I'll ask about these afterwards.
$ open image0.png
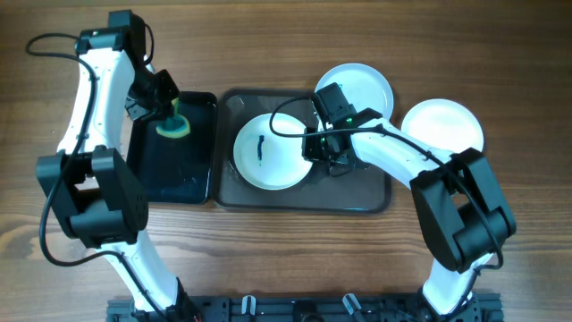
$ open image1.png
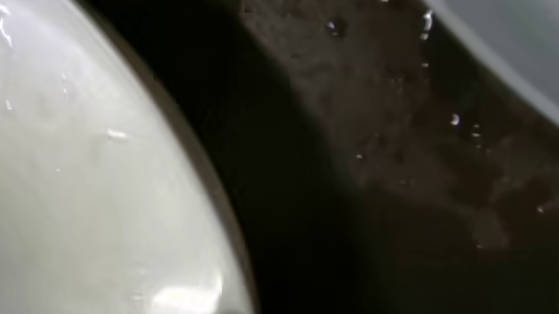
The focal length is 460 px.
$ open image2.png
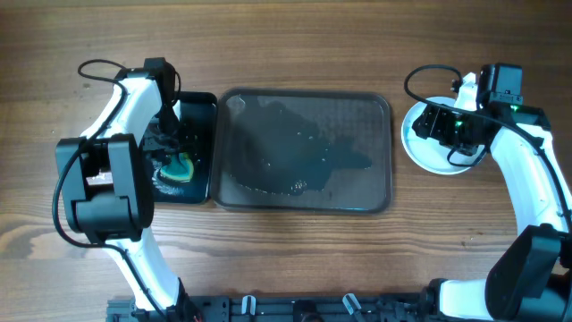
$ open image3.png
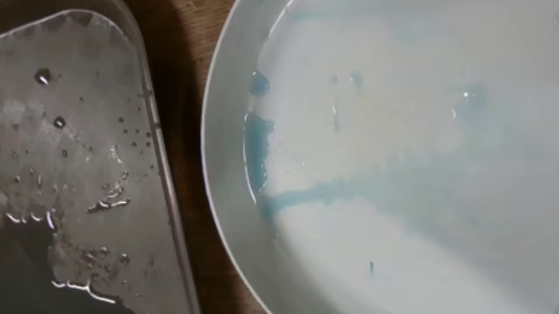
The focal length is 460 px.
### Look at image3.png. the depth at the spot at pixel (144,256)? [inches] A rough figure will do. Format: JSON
{"result_in": 8}

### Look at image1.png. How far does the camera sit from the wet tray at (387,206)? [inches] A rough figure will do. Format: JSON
{"result_in": 3}

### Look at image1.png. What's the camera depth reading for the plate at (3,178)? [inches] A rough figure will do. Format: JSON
{"result_in": 4}

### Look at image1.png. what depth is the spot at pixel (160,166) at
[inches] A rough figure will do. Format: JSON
{"result_in": 3}

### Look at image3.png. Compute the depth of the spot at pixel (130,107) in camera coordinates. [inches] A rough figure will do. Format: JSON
{"result_in": 8}

